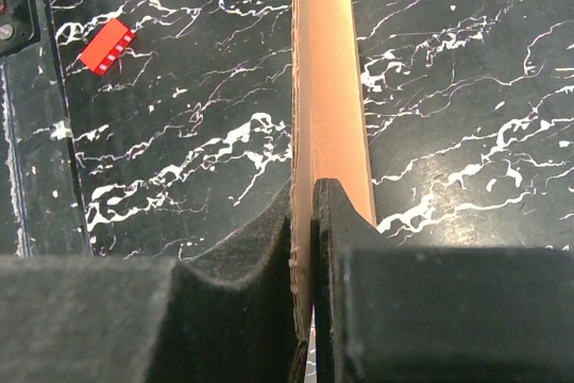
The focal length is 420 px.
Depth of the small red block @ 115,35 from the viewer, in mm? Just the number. 446
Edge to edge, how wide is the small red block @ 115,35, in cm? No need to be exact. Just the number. 3
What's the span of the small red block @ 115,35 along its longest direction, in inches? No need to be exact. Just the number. 2
